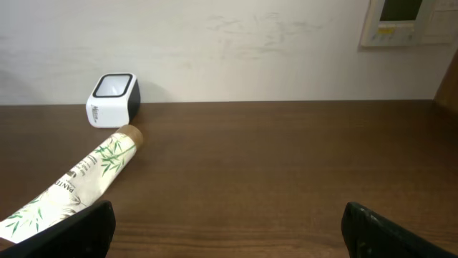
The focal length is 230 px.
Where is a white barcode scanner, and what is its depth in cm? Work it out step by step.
Location: (113, 101)
Edges: (87, 100), (139, 100)
Span in the image = 139 - 87 = 52 px
Actual span: about 11.5 cm
Depth = focal length * actual span / span in the image = 230 * 11.5 / 52 = 50.9 cm
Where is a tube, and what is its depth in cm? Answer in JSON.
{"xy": [81, 185], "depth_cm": 29.9}
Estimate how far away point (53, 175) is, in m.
0.376
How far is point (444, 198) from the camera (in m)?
0.322
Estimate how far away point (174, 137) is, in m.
0.477
